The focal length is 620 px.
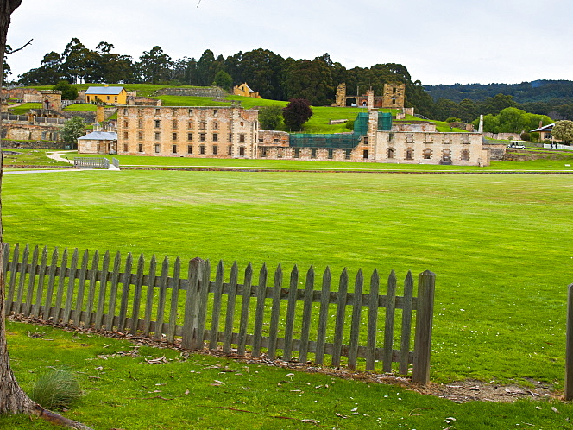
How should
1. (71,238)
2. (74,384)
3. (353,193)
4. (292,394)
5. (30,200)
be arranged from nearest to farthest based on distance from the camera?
(74,384) < (292,394) < (71,238) < (30,200) < (353,193)

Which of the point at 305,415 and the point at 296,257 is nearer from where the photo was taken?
the point at 305,415

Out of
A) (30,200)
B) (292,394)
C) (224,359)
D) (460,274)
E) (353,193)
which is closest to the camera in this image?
(292,394)

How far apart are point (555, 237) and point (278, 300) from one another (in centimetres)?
1404

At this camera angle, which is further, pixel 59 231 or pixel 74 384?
pixel 59 231

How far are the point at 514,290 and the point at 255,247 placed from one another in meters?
5.97

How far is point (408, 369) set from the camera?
23.5 feet

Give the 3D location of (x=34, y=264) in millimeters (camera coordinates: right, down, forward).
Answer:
(-3722, 735, 9039)

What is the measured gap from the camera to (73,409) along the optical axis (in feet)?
16.2

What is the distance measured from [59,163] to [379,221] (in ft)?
144

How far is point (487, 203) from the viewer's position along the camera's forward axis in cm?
3009

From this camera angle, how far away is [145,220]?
63.9 ft

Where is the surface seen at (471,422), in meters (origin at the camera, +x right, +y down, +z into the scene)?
(1.58, 1.77, 5.45)

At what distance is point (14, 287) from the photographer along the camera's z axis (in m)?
9.26

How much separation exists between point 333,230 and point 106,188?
17.4 metres

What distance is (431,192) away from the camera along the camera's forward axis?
36.3 meters

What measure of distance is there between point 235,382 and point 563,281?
332 inches

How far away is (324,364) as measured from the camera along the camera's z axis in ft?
23.7

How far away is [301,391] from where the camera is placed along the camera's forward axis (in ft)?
20.0

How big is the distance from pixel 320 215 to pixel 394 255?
26.5ft

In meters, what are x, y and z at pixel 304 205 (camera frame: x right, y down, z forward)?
(0.73, -0.38, 26.07)

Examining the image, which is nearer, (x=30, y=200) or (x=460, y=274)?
(x=460, y=274)

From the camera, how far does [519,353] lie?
800cm
